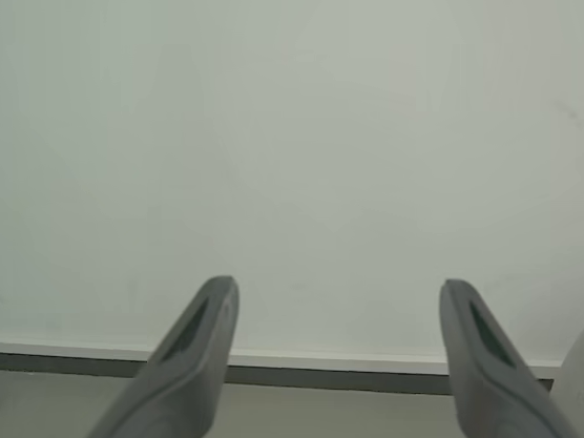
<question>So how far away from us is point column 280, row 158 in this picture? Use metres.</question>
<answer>0.685 metres</answer>
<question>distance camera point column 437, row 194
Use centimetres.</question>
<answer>64.6 centimetres</answer>
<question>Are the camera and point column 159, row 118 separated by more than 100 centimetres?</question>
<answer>no</answer>
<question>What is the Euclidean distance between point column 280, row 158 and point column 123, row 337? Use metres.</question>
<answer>0.442 metres</answer>
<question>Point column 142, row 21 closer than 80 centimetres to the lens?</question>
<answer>yes</answer>
